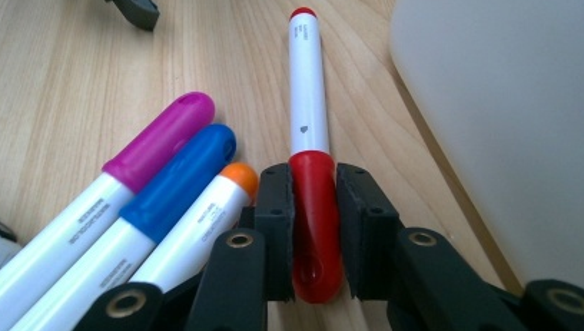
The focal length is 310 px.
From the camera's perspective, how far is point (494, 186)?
9.5cm

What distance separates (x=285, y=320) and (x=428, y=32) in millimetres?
106

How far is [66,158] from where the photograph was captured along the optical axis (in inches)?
4.78

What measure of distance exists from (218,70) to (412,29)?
8.7 centimetres

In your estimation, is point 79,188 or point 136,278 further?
point 79,188

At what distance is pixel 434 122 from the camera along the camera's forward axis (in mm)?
119

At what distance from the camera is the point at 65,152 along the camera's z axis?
0.403 feet

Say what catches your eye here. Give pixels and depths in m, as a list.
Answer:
- barrel [307,89]: 0.116 m

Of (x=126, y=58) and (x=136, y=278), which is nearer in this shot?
(x=136, y=278)

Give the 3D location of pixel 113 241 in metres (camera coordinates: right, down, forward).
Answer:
(-0.052, 0.022, 0.090)

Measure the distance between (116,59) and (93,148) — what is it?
53 mm

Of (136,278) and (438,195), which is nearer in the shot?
(136,278)

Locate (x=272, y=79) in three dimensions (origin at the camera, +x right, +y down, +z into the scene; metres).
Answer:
(-0.009, -0.040, 0.147)

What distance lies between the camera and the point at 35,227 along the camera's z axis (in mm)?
107

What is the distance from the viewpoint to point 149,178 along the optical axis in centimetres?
10.3

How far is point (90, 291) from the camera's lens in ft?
0.277

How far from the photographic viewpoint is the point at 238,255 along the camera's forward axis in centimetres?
6.1

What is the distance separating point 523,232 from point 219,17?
16.7 centimetres
